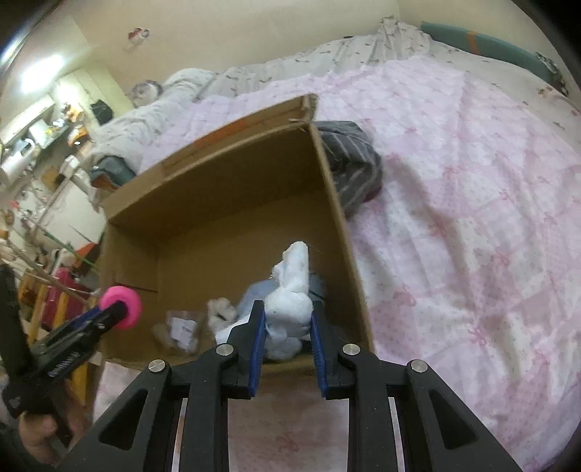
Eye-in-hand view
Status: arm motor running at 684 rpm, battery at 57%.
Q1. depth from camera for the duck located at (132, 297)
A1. 18.9 centimetres

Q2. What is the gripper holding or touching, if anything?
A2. It seems to have a bunched-up piece of white, soft-looking material at its fingertips.

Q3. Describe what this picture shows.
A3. A black gripper reaches over an open brown box holding a few soft items and a clear packet, set on a bed with a pale pink and white cover.

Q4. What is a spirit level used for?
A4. It is used to check whether a surface is perfectly horizontal or vertical.

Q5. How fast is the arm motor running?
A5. 684 rpm

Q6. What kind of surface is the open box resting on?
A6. A bed with a pale patterned cover

